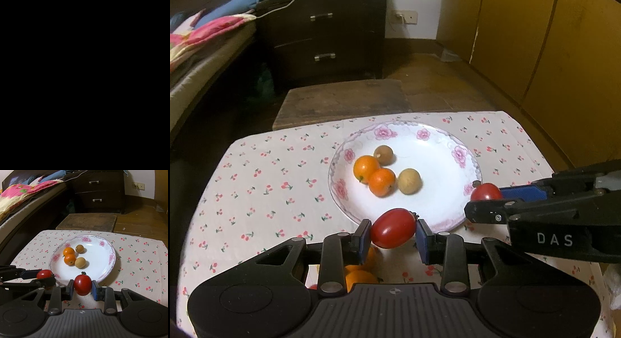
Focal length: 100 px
Checking: how far is the wooden stool @ (87,222) from my camera right now? Measure in cm. Tell me briefly. Answer: It's about 43.2 centimetres away.
Depth estimate for the point at (34,260), please. Measure in cm. Tell me briefly. Answer: It's 33.2 centimetres away.
Distance of the point at (114,283) from the lens? Measure in cm. Tell me briefly. Answer: The camera is 21.7 centimetres from the point at (114,283).
I want to know how far the point at (111,310) is from the camera. Measure in cm. Tell me briefly. Answer: It's 5.5 centimetres away.
camera to the point at (163,264) distance pls
Measure in cm. Tell me briefly. Answer: Roughly 20.9 centimetres.
depth from camera for the point at (126,202)
Measure in cm. Tell me briefly. Answer: Looks like 105.9 centimetres.
What's the distance to the point at (108,332) from the camera position? Measure in cm. Tell me briefly. Answer: That's 3.5 centimetres.
